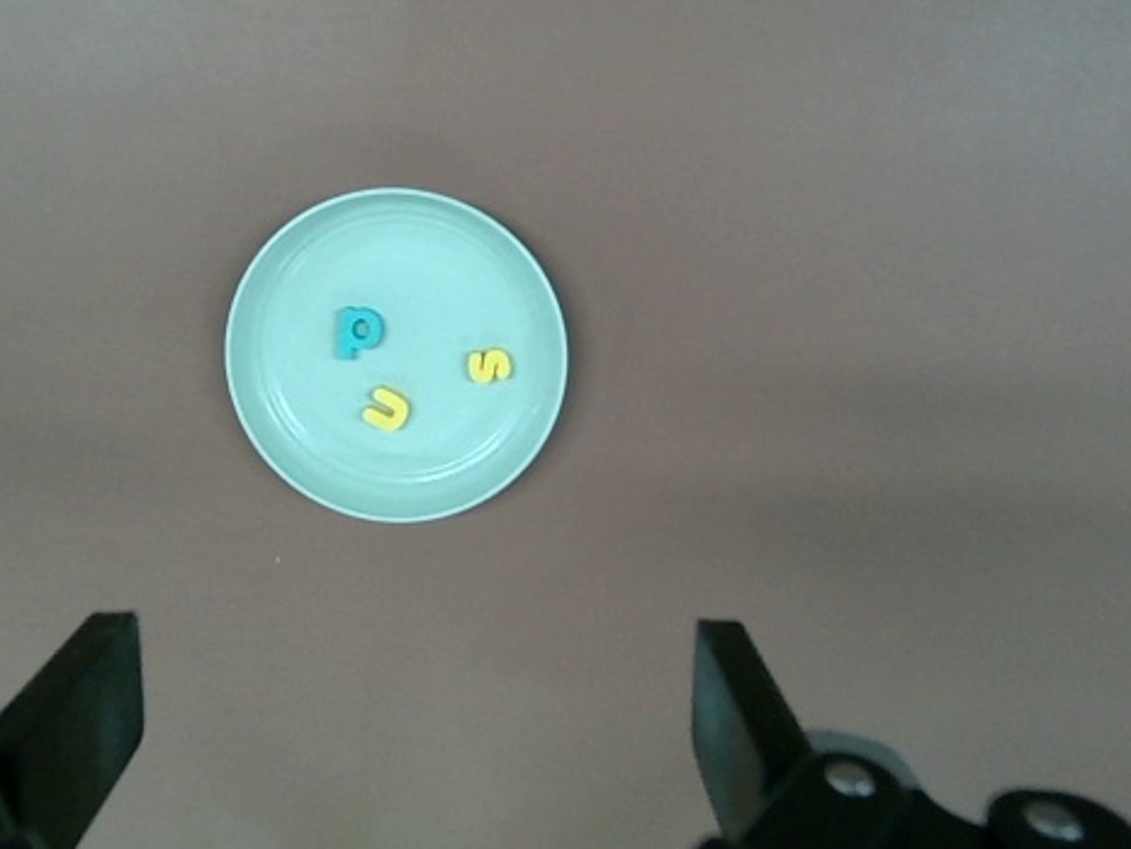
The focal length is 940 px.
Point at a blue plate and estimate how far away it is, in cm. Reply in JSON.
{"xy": [451, 283], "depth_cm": 55.6}
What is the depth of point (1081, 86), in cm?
52.9
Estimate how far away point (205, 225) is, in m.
0.563
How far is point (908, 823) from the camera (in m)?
0.099
